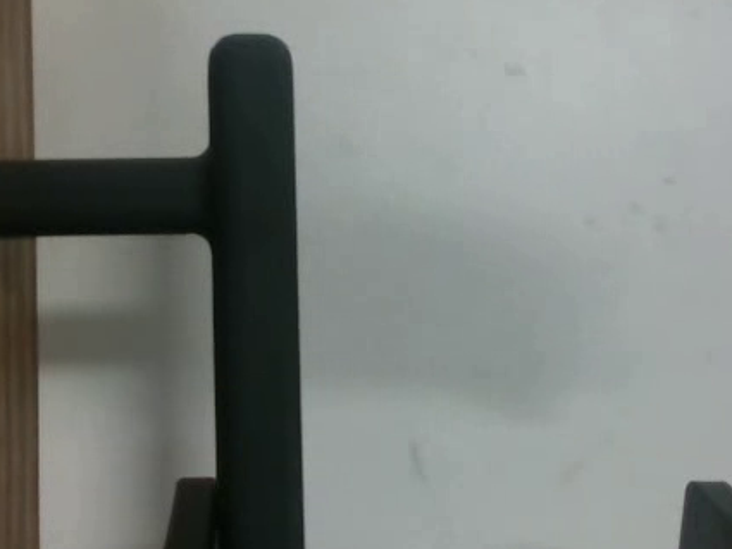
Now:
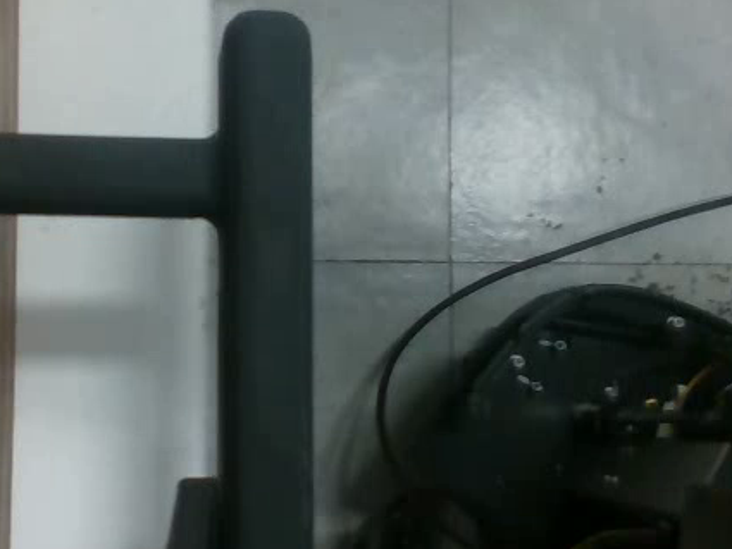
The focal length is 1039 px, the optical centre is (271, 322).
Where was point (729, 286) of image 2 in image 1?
out of view
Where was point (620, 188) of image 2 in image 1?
out of view
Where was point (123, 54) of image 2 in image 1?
[716, 45]
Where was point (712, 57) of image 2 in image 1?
out of view
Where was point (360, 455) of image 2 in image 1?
hidden
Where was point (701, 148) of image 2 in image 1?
out of view
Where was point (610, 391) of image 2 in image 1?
out of view
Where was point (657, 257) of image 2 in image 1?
out of view
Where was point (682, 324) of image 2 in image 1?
out of view
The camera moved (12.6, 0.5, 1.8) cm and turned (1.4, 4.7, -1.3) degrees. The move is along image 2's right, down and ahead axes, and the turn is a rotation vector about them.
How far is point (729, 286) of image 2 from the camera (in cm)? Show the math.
In image 1: out of view, so can't triangulate
Estimated depth ≈ 87.9 cm
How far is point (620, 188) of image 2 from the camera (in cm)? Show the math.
In image 1: out of view, so can't triangulate
Estimated depth ≈ 87.5 cm
